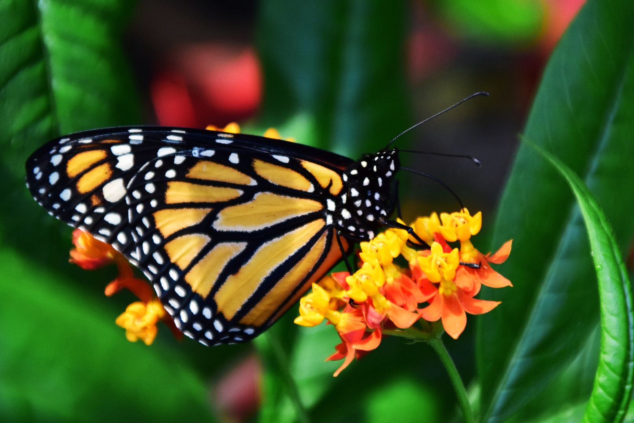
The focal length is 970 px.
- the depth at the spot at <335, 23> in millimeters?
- The depth is 193 millimetres.
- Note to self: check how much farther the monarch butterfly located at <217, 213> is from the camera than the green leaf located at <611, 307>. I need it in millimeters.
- The monarch butterfly located at <217, 213> sits 52 millimetres further back.
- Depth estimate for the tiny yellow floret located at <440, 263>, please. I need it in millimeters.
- The camera is 142 millimetres from the tiny yellow floret located at <440, 263>.
